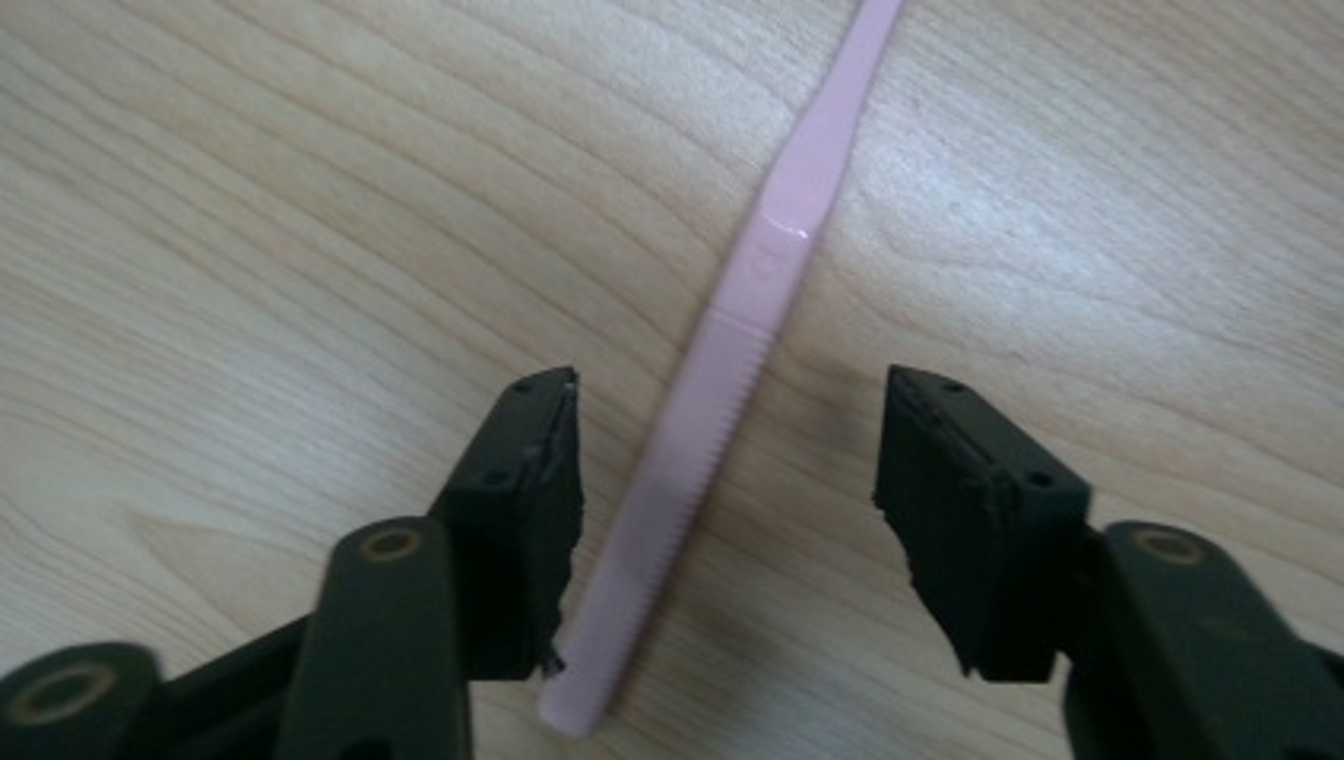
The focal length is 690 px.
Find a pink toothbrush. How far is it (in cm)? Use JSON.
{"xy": [768, 261], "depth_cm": 12.0}
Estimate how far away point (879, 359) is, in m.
0.122
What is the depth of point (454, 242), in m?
0.127
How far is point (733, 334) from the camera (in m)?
0.124
